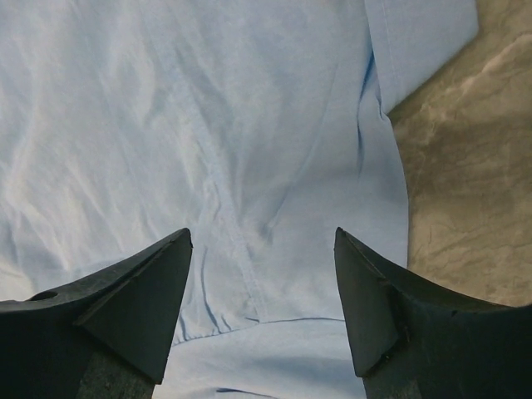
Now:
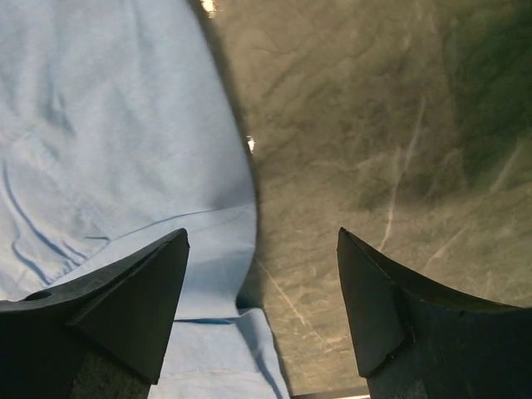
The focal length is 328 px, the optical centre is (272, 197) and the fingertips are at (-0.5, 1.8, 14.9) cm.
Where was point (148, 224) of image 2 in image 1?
[297, 318]
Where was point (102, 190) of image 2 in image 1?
[275, 288]
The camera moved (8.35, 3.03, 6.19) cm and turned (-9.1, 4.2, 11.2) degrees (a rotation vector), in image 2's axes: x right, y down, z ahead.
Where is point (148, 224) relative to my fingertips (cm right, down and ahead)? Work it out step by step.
Match in image 1: (297, 318)
Lens distortion: small
With the camera's turn undone = (297, 318) rotated by (9.1, -4.2, -11.2) degrees = (289, 257)
Shift in x = 289 - 148 = 141 px
Pixels from centre = 289 - 272 = 17 px
Depth = (focal length × move right - pixels from centre × move ahead) / shift = (328 × 8.35 - 17 × 6.19) / 141 = (2738.8 - 105.23) / 141 = 2633.57 / 141 = 18.7 cm
Right of the camera = (x - centre x) × depth / focal length = (148 - 272) × 18.7 / 328 = -7.1 cm
Down from the camera = (y - centre y) × depth / focal length = (224 - 197) × 18.7 / 328 = 1.5 cm
From the fingertips = (right, down, depth) - fingertips = (-7.1, 1.5, 18.7) - (-0.5, 1.8, 14.9) = (-6.6, -0.3, 3.8) cm
Would closing now pinch that exact spot? no
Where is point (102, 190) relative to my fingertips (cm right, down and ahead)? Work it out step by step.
Match in image 1: (275, 288)
Lens distortion: small
With the camera's turn undone = (275, 288) rotated by (9.1, -4.2, -11.2) degrees = (263, 234)
Shift in x = 263 - 102 = 161 px
Pixels from centre = 263 - 272 = -9 px
Depth = (focal length × move right - pixels from centre × move ahead) / shift = (328 × 8.35 - (-9) × 6.19) / 161 = (2738.8 - (-55.71)) / 161 = 2794.51 / 161 = 17.4 cm
Right of the camera = (x - centre x) × depth / focal length = (102 - 272) × 17.4 / 328 = -9.0 cm
Down from the camera = (y - centre y) × depth / focal length = (190 - 197) × 17.4 / 328 = -0.4 cm
From the fingertips = (right, down, depth) - fingertips = (-9.0, -0.4, 17.4) - (-0.5, 1.8, 14.9) = (-8.5, -2.2, 2.5) cm
Would closing now pinch that exact spot? no
